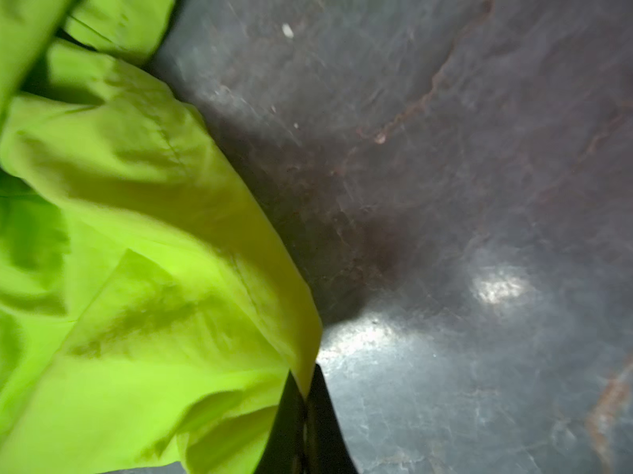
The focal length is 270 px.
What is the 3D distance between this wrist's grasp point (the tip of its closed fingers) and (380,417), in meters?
0.073

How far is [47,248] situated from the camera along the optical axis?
0.150 m

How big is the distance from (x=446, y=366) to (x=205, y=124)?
0.546 ft

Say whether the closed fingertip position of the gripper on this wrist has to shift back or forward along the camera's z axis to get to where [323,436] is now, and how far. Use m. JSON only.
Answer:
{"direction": "back", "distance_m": 0.031}

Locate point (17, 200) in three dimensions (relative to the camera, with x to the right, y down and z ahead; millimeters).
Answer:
(-173, -20, 143)

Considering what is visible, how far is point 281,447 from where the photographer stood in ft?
0.202

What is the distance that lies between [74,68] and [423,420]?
23.8 centimetres

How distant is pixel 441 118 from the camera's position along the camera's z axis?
4.43 inches

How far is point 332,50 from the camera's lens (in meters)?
0.119

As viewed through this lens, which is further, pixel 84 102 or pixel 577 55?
pixel 84 102

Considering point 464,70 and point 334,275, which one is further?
point 334,275

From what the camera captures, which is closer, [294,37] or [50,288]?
[294,37]

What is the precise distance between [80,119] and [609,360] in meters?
0.243

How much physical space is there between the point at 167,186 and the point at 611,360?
197 millimetres

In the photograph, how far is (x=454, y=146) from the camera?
0.113 m

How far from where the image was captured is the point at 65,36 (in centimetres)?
12.4

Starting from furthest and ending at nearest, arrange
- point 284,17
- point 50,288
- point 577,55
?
point 50,288 > point 284,17 > point 577,55

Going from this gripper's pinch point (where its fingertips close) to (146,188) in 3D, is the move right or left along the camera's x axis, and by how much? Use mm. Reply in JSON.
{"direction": "left", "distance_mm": 72}

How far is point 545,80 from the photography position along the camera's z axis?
0.102m

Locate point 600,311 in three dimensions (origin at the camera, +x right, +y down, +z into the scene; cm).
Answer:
(10.9, 2.7, 11.0)

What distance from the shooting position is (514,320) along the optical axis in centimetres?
11.8

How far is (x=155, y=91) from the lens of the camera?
0.427ft

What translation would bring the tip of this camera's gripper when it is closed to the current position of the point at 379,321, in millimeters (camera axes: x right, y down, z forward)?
(37, -9, 39)

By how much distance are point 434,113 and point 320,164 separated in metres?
0.052

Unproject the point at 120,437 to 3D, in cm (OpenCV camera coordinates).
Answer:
(-10.7, 10.3, 14.2)

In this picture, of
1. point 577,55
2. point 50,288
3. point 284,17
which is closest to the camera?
point 577,55

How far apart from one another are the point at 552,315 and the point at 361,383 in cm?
8.8
